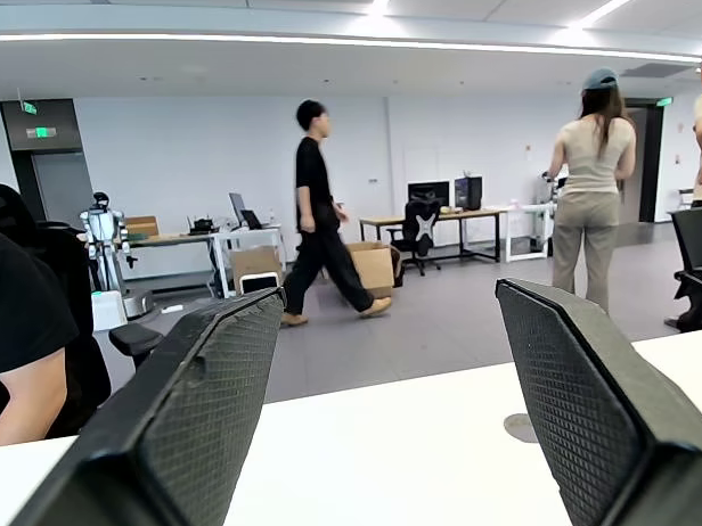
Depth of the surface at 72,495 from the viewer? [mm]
44 millimeters or so.
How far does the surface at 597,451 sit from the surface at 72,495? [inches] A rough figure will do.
About 3 inches apart.
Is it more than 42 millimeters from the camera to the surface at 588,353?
Yes
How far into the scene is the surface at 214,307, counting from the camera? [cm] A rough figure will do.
8 centimeters from the camera.
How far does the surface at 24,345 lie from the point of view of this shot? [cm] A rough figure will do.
Depth: 55 centimeters.
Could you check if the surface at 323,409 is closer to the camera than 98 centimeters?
Yes
